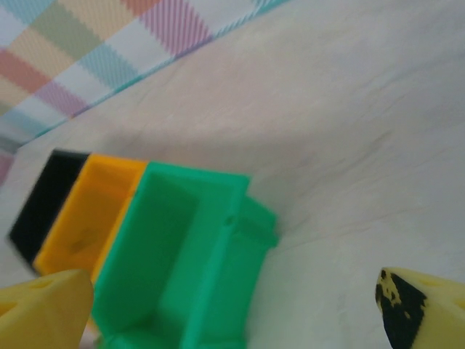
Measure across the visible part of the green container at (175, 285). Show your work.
Physical size ~ 13.4 cm
Edge pixels: (109, 252), (258, 274)
Size in the image = sqrt((258 - 109)**2 + (274 - 252)**2) = 151 px
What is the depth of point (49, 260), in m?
0.323
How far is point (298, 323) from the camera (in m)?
0.222
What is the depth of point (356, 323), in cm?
20.1
